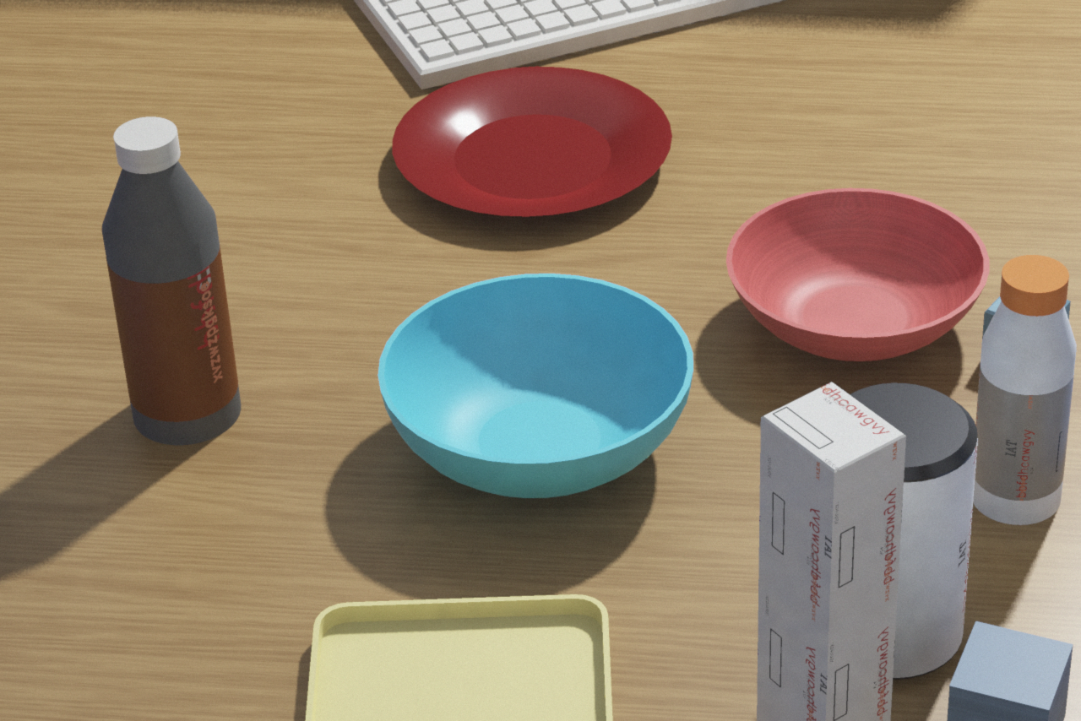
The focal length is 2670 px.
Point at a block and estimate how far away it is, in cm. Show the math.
Location: (1010, 677)
Endpoints: (955, 670), (1068, 682)
Size in the image = √((1068 − 955)² + (682 − 670)²) = 114 px
True size ≈ 4.9 cm
Depth = focal length × true size / size in the image = 2670 × 4.9 / 114 = 114.8 cm
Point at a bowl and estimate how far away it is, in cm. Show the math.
Location: (857, 272)
Endpoints: (729, 274), (987, 274)
Size in the image = 987 − 729 = 258 px
True size ≈ 13.2 cm
Depth = focal length × true size / size in the image = 2670 × 13.2 / 258 = 136.6 cm
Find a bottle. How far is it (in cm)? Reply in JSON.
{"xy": [1025, 394], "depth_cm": 122.2}
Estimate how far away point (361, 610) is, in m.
1.223
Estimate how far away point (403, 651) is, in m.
1.210
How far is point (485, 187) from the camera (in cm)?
151.4
